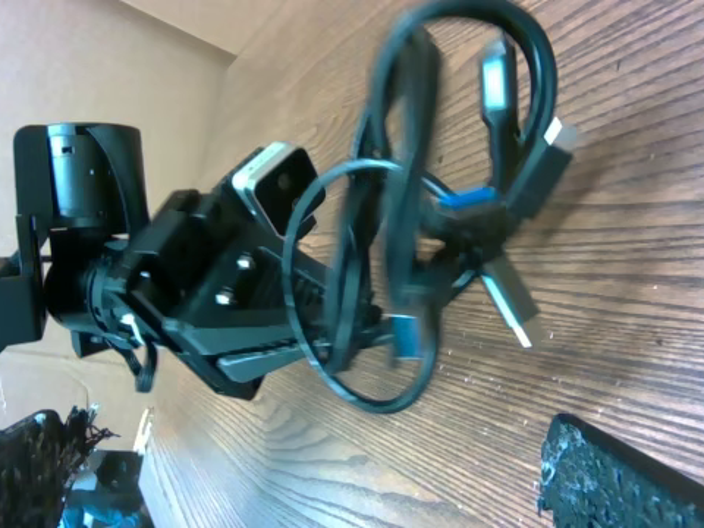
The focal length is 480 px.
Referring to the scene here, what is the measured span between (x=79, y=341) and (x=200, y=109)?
0.746 meters

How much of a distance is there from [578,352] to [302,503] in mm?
254

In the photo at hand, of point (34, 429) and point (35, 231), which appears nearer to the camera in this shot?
point (34, 429)

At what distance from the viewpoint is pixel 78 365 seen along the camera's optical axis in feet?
2.516

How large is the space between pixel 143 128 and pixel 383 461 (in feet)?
2.549

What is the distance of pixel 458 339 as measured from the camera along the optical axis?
0.278 metres

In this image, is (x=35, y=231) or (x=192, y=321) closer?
(x=192, y=321)

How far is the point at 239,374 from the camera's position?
0.223 m

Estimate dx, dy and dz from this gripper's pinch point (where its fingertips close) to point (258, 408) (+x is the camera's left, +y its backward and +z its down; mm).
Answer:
(86, -377, 110)

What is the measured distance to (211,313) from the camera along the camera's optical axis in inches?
7.92

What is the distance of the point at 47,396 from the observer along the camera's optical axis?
0.742 meters

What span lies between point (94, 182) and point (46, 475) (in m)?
0.206

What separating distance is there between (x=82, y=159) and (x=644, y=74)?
0.907 feet

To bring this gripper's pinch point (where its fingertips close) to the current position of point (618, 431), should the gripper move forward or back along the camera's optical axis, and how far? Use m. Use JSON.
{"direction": "forward", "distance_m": 0.104}

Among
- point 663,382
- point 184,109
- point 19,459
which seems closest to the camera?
point 19,459

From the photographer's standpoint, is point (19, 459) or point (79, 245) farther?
point (79, 245)

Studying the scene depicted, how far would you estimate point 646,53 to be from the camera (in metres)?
0.223

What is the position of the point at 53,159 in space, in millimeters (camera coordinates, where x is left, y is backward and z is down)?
(159, -240, -56)

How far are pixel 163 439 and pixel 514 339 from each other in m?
0.660

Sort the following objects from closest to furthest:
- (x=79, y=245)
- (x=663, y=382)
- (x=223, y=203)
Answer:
(x=663, y=382) < (x=223, y=203) < (x=79, y=245)

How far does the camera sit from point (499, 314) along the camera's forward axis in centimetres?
25.8

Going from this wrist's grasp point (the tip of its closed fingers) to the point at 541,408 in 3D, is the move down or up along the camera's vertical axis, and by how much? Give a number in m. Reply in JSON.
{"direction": "down", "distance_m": 0.032}

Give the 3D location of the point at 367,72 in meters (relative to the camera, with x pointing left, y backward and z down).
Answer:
(-0.013, -0.434, -0.174)

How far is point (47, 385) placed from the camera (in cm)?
74.2

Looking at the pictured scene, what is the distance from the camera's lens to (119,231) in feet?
0.853

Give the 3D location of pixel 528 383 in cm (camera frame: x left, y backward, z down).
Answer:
(-8.4, -23.5, 5.7)

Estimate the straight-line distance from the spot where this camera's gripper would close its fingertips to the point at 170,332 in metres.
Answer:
0.128
